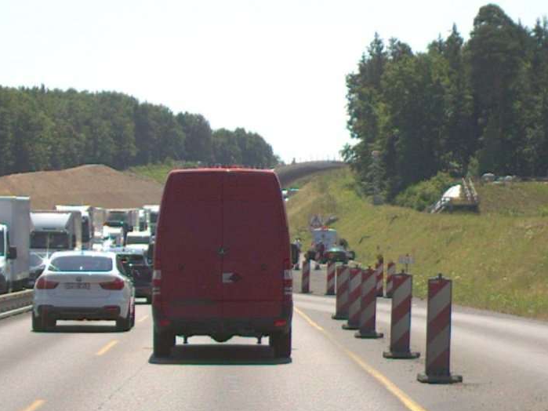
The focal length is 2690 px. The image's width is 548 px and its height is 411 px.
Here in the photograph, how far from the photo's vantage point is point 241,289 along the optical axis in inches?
1424

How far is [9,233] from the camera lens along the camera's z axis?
73206mm

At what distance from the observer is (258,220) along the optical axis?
36250 mm

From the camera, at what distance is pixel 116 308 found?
4857cm

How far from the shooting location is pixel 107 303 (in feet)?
159
